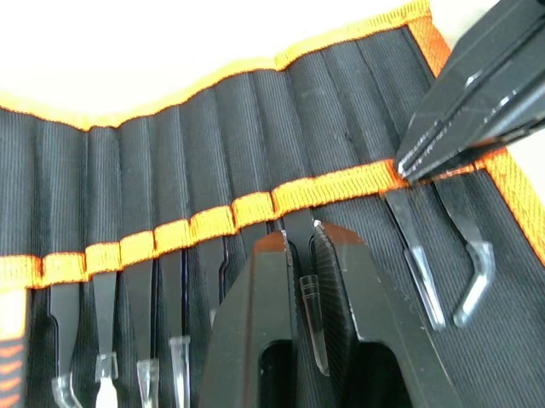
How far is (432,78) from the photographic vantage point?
121 millimetres

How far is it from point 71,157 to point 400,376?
5.23 inches

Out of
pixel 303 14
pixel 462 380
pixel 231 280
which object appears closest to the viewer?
pixel 462 380

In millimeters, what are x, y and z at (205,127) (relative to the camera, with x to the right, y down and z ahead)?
(-26, -29, 128)

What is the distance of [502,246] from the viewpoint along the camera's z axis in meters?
0.098

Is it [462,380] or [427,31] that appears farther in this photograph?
[427,31]

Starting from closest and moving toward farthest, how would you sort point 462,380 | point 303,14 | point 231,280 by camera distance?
1. point 462,380
2. point 231,280
3. point 303,14

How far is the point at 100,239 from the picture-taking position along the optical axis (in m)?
0.116

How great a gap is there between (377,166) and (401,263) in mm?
33

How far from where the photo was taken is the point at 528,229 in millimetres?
97

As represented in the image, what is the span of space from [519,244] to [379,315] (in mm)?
64

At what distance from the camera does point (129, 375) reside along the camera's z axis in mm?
100

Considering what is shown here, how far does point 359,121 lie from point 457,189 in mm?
39

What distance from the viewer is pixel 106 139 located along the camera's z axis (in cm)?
13.7

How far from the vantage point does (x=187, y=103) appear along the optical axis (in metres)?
0.141

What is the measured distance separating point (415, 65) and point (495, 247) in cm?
7.2

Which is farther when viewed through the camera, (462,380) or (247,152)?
(247,152)

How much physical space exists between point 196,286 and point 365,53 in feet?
0.360

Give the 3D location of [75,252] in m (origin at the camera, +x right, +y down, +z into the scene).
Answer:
(-0.067, 0.017, 0.113)

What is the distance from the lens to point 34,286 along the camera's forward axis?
0.347ft

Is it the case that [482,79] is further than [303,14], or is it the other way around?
[303,14]

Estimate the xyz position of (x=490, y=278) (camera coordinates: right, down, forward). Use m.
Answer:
(0.062, 0.021, 0.094)

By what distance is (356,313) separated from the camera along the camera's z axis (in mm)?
61
